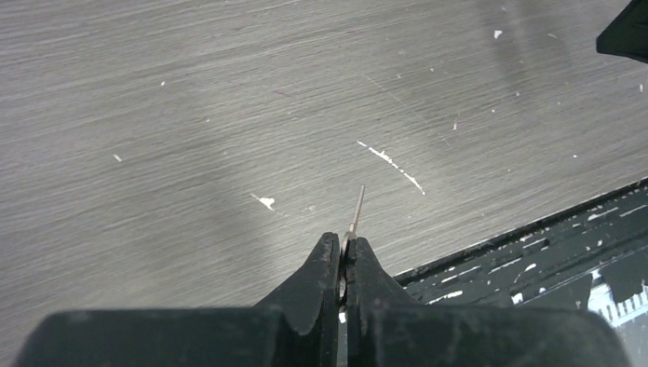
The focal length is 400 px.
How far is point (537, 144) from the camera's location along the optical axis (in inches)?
15.51

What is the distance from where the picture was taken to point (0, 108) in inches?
12.41

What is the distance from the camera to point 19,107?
0.317 metres

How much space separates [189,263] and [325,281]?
0.865 feet

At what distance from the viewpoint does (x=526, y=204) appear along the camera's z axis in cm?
38.9

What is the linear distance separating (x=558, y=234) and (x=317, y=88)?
0.926 ft

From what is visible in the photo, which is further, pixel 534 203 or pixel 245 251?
pixel 534 203

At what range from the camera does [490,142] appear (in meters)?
0.385

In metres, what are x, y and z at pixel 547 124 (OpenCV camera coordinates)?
(0.229, -0.061, 0.397)

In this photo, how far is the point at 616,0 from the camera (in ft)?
1.375

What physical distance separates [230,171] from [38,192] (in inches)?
5.61

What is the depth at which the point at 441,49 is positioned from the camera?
0.380 m

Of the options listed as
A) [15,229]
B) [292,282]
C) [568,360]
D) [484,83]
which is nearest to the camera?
[568,360]

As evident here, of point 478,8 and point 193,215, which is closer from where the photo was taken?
point 193,215

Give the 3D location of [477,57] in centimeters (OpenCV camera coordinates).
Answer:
(15.0, -12.3, 38.6)

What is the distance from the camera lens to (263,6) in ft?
1.156

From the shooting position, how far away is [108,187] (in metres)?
0.325

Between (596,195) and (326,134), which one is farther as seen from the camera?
(596,195)

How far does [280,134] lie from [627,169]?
1.221ft

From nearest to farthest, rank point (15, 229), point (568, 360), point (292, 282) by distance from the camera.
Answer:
point (568, 360) < point (292, 282) < point (15, 229)

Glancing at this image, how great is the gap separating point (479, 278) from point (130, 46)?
1.205 ft

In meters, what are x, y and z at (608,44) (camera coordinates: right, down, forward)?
(0.211, -0.103, 0.286)

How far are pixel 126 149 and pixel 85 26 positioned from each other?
0.330ft
